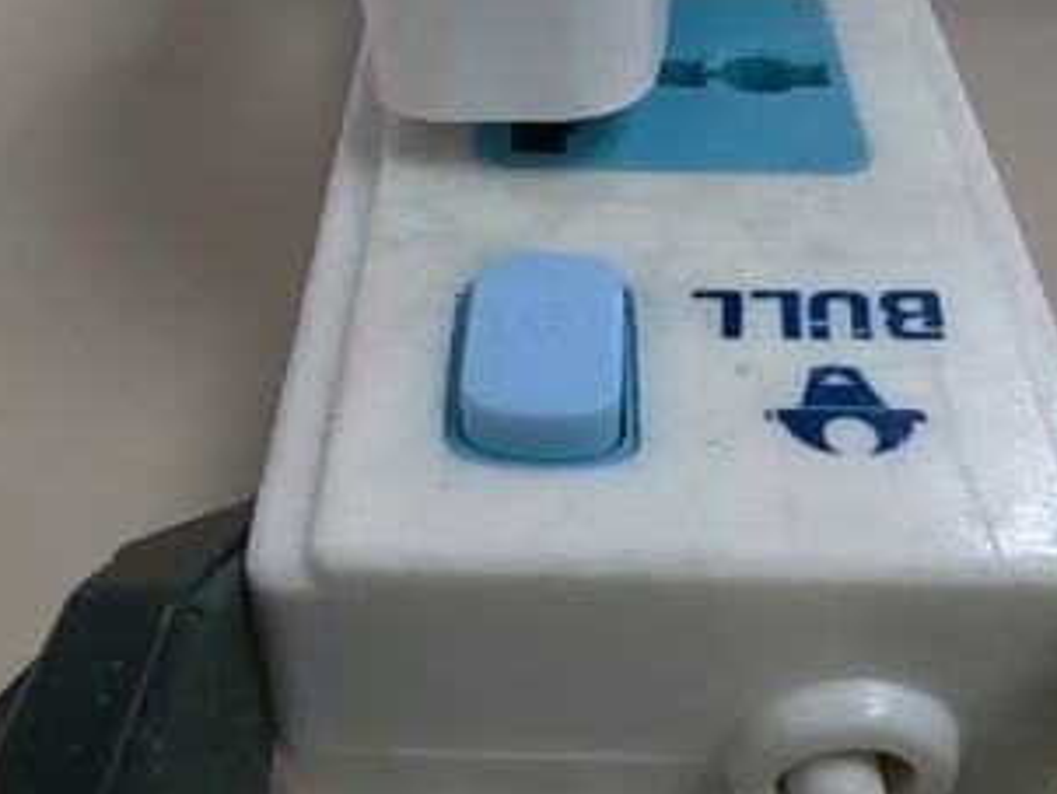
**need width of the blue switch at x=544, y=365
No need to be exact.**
1 cm

